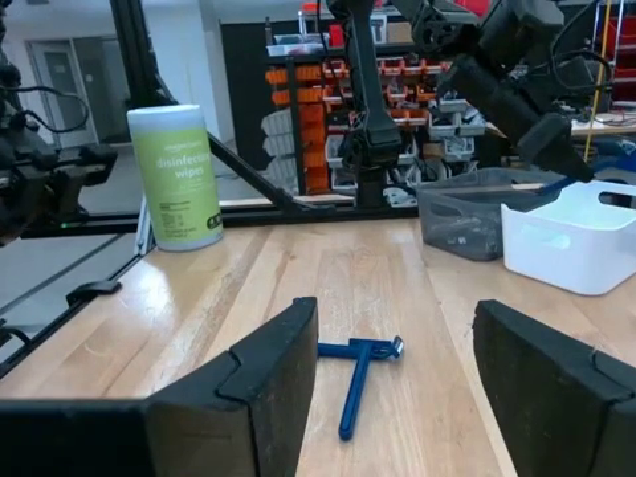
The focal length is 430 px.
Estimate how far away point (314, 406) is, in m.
0.34
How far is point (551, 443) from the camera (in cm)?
7.0
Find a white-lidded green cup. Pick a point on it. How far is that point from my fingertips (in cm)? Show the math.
Where the fingertips would meet: pixel (392, 313), depth ≈ 10.9 cm
White-lidded green cup: pixel (168, 126), depth ≈ 58.8 cm
Ahead = object depth - fingertip depth = 58.8 - 10.9 = 47.9 cm
Right of the fingertips ≈ -26.1 cm
Down from the fingertips ≈ -17.5 cm
Distance = sqrt(ahead^2 + right^2 + down^2) = sqrt(47.9^2 + (-26.1)^2 + (-17.5)^2) = 57.3 cm
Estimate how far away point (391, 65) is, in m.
2.38
